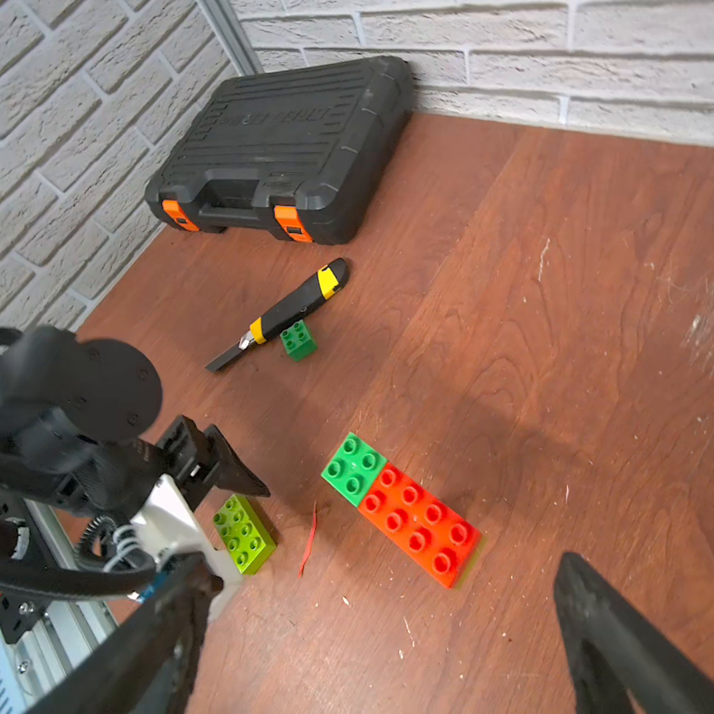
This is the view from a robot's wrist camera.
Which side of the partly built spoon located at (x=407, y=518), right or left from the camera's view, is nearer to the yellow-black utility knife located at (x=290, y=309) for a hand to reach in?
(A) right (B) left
(B) left
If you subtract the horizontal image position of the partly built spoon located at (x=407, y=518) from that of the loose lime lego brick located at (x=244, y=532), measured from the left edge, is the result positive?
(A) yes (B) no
(B) no
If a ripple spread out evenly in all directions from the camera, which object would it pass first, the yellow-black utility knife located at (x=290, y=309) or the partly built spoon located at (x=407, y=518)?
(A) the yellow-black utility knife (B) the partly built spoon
(B) the partly built spoon
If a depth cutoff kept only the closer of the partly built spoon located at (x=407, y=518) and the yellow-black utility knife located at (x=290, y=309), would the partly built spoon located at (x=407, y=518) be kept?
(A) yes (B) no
(A) yes
